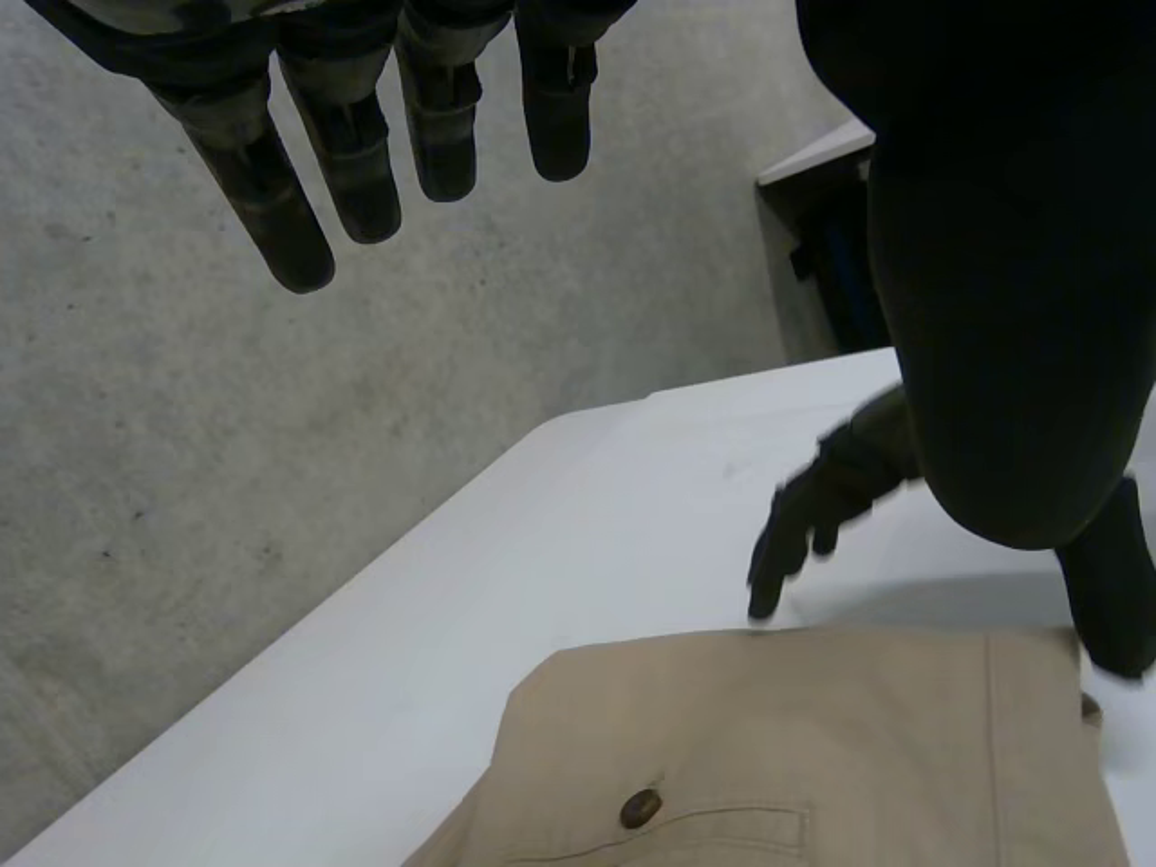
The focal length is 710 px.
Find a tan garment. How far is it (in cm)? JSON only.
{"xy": [811, 759], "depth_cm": 27.1}
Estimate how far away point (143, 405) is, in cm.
61.6
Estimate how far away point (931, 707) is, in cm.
28.2
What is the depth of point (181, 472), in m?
0.633
